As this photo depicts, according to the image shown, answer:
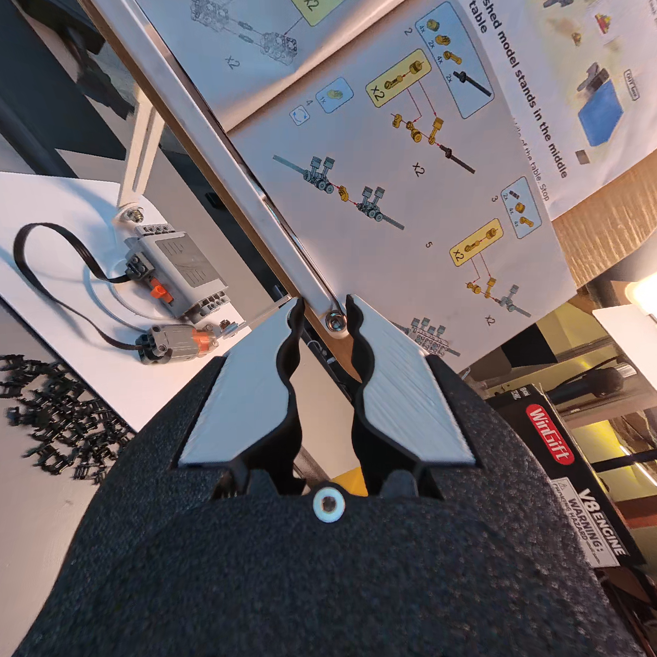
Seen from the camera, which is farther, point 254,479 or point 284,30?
point 284,30

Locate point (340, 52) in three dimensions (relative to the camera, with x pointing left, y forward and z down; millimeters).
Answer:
(-5, 128, -128)

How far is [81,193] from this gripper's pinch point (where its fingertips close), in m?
0.252

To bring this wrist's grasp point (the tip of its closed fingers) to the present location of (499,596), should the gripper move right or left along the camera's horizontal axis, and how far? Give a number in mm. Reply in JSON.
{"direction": "right", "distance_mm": 26}

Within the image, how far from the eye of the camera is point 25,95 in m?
0.243

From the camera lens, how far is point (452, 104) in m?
0.141

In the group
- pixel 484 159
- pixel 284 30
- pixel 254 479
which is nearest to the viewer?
pixel 254 479

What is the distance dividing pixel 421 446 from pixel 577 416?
4787 millimetres

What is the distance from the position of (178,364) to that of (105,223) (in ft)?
0.462

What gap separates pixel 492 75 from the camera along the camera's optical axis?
0.140m

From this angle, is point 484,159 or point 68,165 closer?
point 484,159

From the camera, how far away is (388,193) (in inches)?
5.70

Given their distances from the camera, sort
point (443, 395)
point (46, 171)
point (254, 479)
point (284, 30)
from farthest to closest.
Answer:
point (46, 171) > point (284, 30) > point (443, 395) > point (254, 479)

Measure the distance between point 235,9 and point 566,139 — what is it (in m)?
0.181

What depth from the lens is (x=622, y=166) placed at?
0.529ft

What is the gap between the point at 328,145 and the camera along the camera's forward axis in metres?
0.136

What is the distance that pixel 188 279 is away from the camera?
0.771ft

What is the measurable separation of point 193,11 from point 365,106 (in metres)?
0.083

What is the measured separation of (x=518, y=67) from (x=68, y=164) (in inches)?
13.65

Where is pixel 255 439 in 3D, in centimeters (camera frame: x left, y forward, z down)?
(1.8, 6.7, 2.7)

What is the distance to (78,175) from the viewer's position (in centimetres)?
24.9

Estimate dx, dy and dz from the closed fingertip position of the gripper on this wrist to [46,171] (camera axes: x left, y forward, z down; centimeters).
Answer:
(23.2, 7.3, -11.4)

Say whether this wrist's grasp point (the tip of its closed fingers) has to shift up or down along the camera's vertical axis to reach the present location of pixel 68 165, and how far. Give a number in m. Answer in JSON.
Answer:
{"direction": "up", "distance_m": 0.131}

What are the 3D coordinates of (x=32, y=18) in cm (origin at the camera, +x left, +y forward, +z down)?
(31.4, 29.3, -32.9)

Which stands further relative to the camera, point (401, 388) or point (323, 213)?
point (323, 213)

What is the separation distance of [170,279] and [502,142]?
0.799ft

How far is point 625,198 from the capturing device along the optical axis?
165 mm
